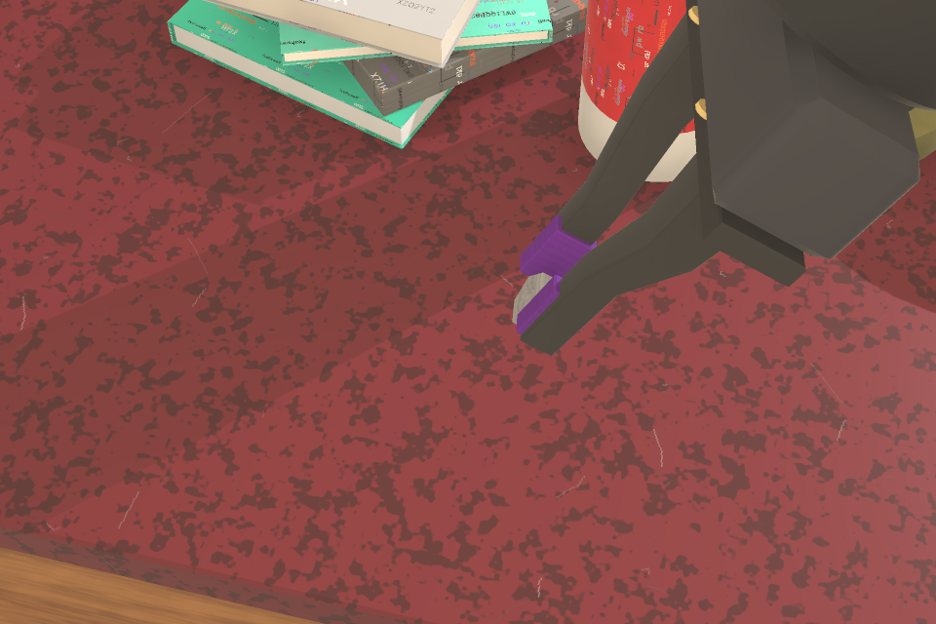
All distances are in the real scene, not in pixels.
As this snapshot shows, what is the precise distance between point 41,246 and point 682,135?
356 millimetres

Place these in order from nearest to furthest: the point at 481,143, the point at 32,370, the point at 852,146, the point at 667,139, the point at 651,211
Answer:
the point at 852,146 → the point at 651,211 → the point at 667,139 → the point at 32,370 → the point at 481,143

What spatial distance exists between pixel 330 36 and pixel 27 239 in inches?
7.94

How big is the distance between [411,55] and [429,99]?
0.04 m

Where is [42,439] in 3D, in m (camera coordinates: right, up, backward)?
(-0.213, -0.064, -0.759)

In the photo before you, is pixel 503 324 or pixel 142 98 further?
pixel 142 98

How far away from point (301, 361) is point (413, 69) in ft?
0.60

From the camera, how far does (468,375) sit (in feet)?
2.56

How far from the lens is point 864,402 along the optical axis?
0.77m

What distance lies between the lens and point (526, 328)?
363 mm

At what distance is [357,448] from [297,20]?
0.843 ft

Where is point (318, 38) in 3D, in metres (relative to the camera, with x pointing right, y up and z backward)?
(-0.084, 0.154, -0.853)

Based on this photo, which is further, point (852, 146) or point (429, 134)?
point (429, 134)

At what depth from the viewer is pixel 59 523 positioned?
73.2cm

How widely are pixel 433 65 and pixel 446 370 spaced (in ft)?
0.58

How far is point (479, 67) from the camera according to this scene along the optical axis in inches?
34.30

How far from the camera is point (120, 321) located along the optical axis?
0.80 m

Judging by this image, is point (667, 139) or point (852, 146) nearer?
point (852, 146)

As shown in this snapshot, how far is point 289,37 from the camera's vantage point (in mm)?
853

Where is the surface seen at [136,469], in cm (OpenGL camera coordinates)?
(-16.4, -7.8, -74.9)

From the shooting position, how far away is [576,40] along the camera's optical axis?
3.020ft

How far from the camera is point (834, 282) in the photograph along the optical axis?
2.673 ft

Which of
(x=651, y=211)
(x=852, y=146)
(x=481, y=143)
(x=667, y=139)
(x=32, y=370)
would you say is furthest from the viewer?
(x=481, y=143)
